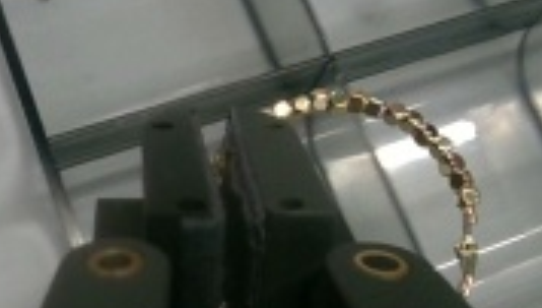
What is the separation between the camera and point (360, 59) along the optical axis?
16.4 cm

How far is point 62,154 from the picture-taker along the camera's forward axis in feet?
0.448

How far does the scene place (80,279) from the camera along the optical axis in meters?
0.070

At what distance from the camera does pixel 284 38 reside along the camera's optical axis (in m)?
0.163

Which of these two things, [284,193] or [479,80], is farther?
[479,80]

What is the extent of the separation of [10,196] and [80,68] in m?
0.034

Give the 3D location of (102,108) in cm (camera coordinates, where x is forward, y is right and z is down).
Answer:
(14.7, -3.8, -1.0)

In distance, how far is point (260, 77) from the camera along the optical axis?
6.08 inches

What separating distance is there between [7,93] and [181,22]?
0.044 metres

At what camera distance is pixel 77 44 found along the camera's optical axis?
0.494ft

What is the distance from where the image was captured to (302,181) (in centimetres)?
8.7

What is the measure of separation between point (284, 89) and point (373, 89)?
23mm

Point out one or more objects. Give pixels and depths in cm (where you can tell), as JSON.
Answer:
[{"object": "tray", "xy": [494, 1], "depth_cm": 18.5}, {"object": "gold bracelet", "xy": [446, 154]}]

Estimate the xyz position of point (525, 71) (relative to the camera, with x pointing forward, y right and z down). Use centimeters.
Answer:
(17.9, 6.2, -2.0)

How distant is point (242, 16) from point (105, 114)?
0.137ft

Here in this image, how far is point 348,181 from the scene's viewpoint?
15.6 cm
